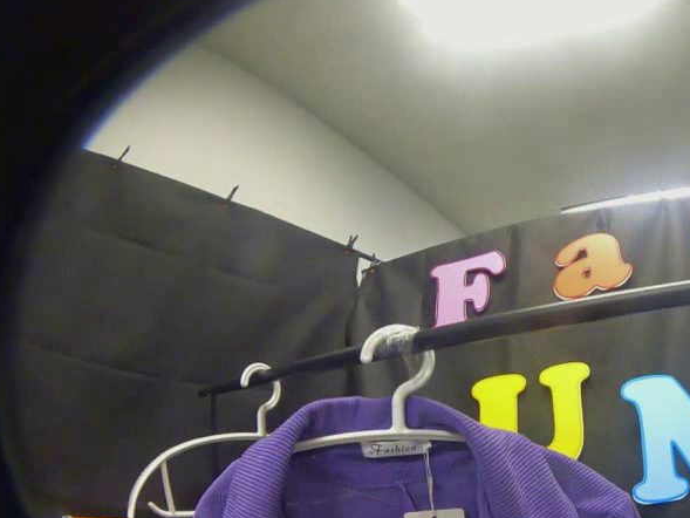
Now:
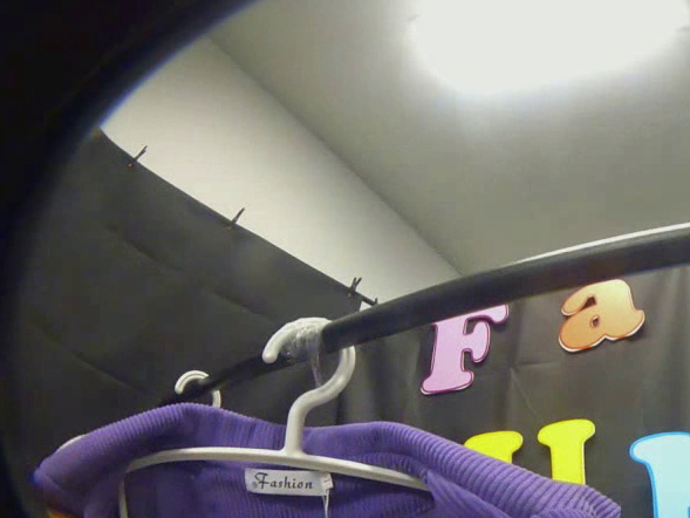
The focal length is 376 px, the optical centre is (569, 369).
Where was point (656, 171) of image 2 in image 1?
[644, 118]
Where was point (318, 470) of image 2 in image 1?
[420, 439]
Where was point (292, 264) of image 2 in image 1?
[290, 231]
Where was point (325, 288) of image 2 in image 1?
[323, 250]
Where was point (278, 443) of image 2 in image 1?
[384, 421]
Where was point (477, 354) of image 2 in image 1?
[478, 304]
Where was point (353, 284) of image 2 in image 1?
[349, 242]
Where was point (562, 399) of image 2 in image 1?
[559, 344]
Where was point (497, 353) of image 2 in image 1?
[497, 302]
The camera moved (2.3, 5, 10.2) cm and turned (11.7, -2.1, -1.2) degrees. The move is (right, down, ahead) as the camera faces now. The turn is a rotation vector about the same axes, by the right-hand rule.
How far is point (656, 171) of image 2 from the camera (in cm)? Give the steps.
Same point in image 1: (644, 118)
Lens distortion: too large to triangulate
Depth by eye ≈ 189.5 cm
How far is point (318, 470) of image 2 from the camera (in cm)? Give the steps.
Same point in image 1: (420, 439)
Lens distortion: too large to triangulate
Depth by eye ≈ 15.6 cm
